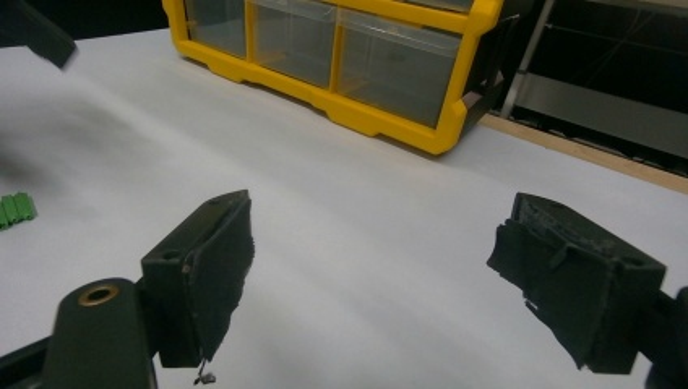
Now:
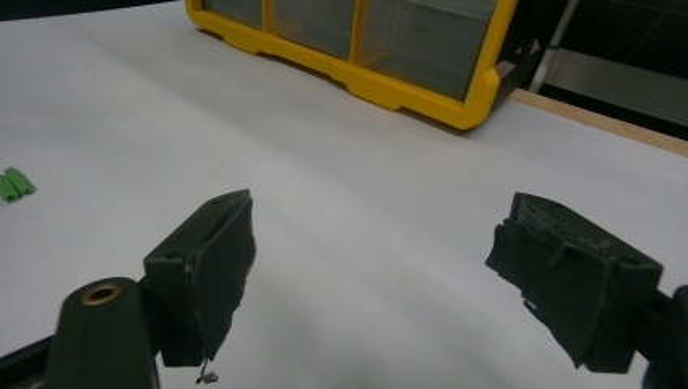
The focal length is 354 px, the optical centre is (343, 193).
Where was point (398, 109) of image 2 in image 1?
[375, 135]
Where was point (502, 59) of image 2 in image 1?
[468, 90]
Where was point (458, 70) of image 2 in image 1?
[429, 100]
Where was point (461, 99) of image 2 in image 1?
[433, 127]
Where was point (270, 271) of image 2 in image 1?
[257, 291]
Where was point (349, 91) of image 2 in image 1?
[330, 118]
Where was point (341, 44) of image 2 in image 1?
[321, 74]
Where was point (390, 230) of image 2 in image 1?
[368, 250]
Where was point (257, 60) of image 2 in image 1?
[241, 88]
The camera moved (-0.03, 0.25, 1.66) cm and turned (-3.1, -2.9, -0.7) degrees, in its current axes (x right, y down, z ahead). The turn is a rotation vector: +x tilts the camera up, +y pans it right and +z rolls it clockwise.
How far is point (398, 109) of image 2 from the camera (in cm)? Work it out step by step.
In image 1: (375, 135)
Lens distortion: small
With the camera's turn undone = (375, 135) rotated by (3.1, 2.9, 0.7) degrees = (394, 115)
Shift in y = 115 - 109 = 6 px, too small to triangulate
Depth by eye ≈ 33.0 cm
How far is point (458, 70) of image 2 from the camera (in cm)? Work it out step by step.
In image 1: (429, 100)
Lens distortion: small
With the camera's turn undone = (429, 100) rotated by (3.1, 2.9, 0.7) degrees = (451, 79)
Shift in y = 79 - 70 = 9 px, too small to triangulate
Depth by eye ≈ 28.3 cm
